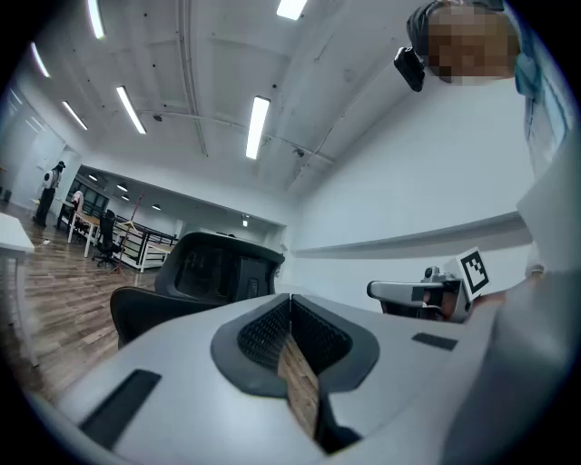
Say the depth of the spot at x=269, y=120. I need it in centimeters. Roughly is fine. 189 centimeters
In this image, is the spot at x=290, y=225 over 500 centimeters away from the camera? no
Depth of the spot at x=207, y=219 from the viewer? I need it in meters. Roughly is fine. 4.93 meters
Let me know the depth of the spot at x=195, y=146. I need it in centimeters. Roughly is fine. 291 centimeters
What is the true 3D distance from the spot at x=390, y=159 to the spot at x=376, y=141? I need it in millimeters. 448 millimeters
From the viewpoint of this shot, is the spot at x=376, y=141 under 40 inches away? no
